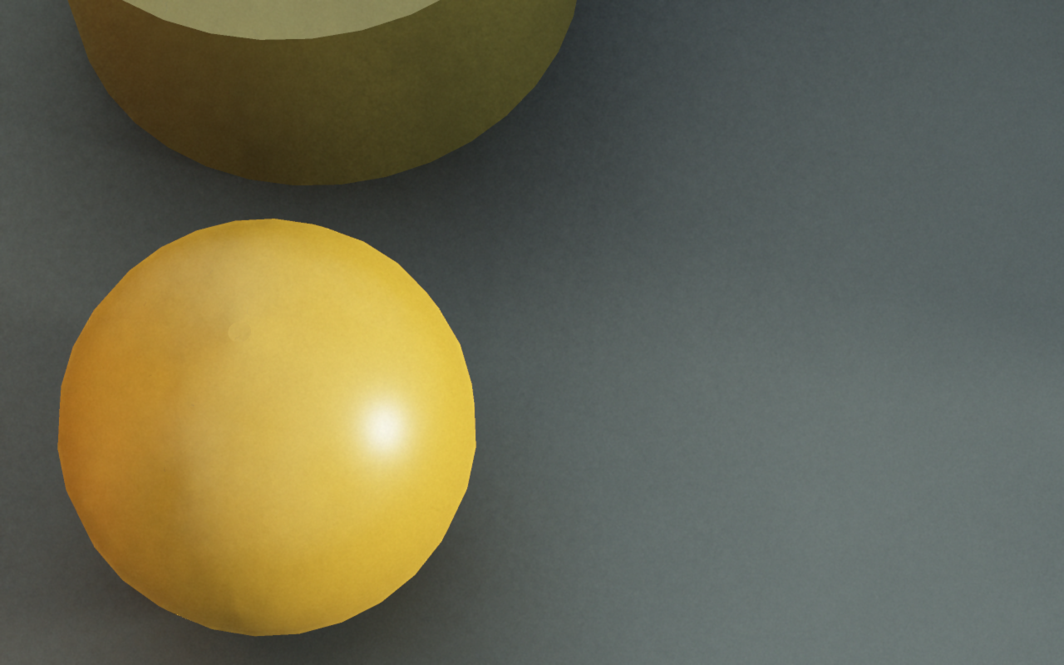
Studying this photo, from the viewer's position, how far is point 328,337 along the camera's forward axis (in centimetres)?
36.5

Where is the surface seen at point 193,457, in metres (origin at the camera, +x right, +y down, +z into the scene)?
(-0.050, 0.018, 0.360)

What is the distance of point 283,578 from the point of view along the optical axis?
0.37 m

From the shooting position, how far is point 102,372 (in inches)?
14.55

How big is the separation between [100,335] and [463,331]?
0.08 meters

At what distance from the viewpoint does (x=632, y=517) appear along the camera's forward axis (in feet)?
1.38

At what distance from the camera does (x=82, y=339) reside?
380mm

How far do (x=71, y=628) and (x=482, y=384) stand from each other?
0.271 ft

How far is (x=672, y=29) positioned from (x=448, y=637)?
129 mm

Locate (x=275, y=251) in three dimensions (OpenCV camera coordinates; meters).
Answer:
(-0.039, -0.012, 0.373)

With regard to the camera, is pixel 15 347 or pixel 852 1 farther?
pixel 852 1

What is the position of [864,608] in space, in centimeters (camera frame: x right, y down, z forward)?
(5.6, 4.6, 41.0)

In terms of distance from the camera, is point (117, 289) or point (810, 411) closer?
point (117, 289)

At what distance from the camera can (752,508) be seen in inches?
16.50

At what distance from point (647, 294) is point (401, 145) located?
0.172 feet

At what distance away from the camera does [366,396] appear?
0.36 m

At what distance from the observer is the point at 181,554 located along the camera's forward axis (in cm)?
36.7

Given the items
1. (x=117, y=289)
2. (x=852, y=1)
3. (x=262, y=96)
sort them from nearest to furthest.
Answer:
(x=117, y=289) → (x=262, y=96) → (x=852, y=1)

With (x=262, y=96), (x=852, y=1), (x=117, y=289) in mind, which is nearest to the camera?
(x=117, y=289)

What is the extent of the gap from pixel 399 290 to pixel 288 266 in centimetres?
1.9

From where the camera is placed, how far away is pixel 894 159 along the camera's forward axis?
1.476 ft

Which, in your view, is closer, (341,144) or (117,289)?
(117,289)

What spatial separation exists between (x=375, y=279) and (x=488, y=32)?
2.80 inches
